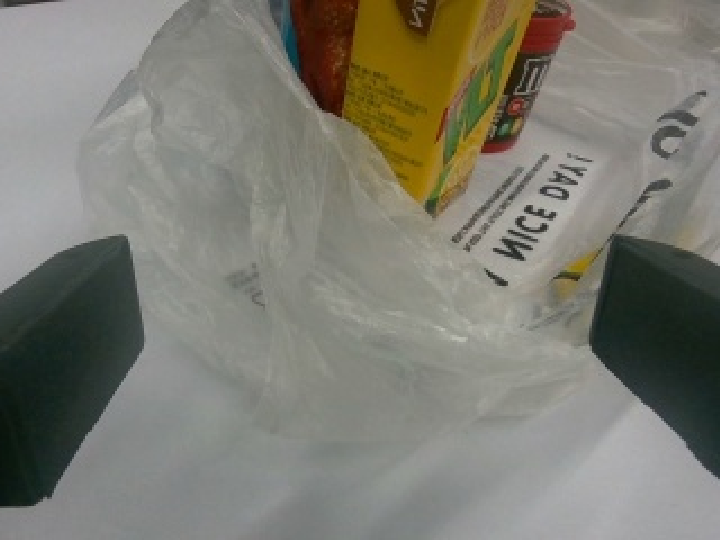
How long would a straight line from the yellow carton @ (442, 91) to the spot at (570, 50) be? 0.208 meters
